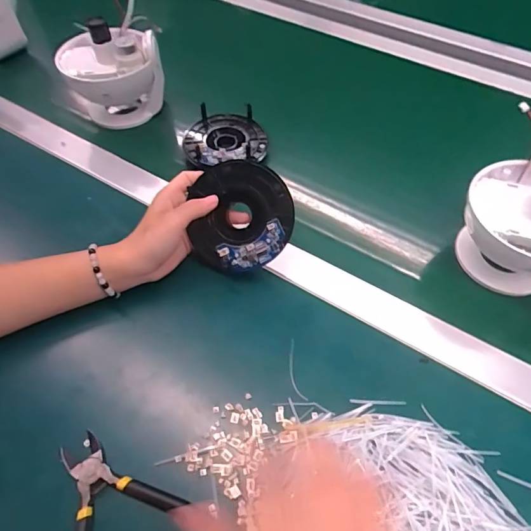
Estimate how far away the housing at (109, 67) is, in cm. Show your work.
Edges: (102, 18), (102, 127)
True size ≈ 13.6 cm
Apparent size = 127 − 18 = 109 px
Focal length ≈ 420 px
Depth = focal length × true size ÷ apparent size = 420 × 13.6 ÷ 109 = 52.4 cm
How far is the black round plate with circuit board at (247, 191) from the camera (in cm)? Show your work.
Edges: (238, 160), (238, 274)
True size ≈ 10.9 cm
Apparent size = 274 − 160 = 114 px
Depth = focal length × true size ÷ apparent size = 420 × 10.9 ÷ 114 = 40.2 cm
